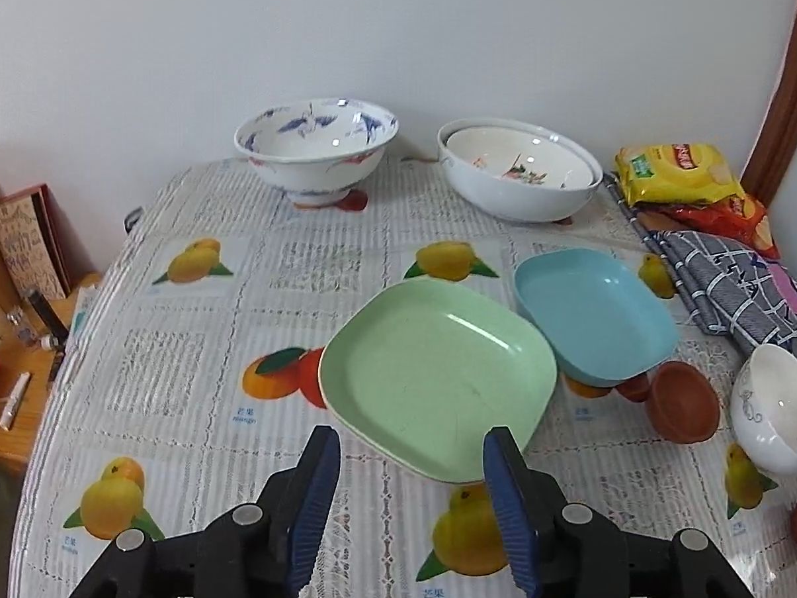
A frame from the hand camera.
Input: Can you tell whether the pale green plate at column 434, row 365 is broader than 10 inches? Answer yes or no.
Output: no
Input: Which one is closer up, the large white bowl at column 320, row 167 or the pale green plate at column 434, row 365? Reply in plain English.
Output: The pale green plate is closer.
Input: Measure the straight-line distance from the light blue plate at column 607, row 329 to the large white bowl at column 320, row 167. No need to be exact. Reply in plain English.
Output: It's about 12 inches.
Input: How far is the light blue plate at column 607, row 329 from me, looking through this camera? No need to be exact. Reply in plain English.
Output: Somewhere near 13 inches.
